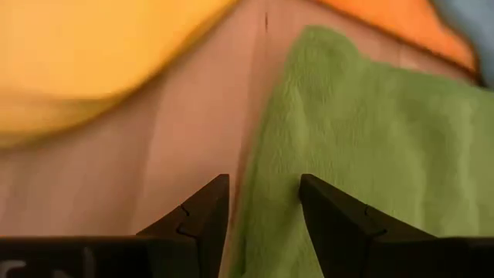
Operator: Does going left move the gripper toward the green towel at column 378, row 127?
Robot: nope
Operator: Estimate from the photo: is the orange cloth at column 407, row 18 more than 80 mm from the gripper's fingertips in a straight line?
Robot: yep
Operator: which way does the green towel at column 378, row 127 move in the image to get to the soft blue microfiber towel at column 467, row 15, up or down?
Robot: up
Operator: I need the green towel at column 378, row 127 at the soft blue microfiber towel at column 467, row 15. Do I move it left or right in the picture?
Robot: right
